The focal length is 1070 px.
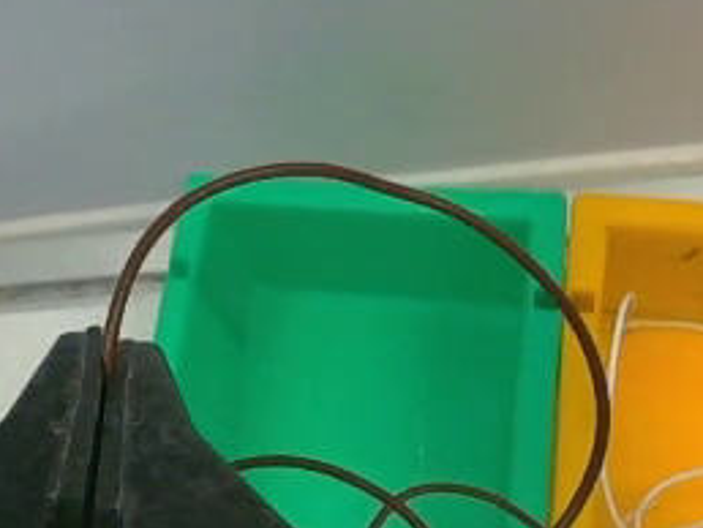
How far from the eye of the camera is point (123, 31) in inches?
13.22

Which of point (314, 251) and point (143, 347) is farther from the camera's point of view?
point (314, 251)

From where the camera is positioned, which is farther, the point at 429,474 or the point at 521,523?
the point at 429,474

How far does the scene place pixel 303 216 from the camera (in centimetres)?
34.7

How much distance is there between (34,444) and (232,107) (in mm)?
294

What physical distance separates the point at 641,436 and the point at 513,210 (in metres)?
0.095

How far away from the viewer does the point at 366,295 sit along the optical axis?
0.404 metres

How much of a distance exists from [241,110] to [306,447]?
0.123 metres

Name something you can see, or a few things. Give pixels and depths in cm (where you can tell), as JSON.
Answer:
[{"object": "green bin", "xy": [352, 349], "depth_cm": 39.7}, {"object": "dark cable", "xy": [366, 180]}]

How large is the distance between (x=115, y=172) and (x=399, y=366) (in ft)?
0.445

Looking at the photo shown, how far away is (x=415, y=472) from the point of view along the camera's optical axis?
378 mm

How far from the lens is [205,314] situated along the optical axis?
348 mm

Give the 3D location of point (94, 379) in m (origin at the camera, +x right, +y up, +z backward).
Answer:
(-0.030, -0.013, -0.120)

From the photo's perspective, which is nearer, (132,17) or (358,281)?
(132,17)

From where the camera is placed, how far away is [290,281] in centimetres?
39.8

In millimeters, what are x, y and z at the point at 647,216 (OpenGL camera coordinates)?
(83, 14, -326)

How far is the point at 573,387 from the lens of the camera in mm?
309

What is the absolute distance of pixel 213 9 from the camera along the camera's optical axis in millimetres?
329
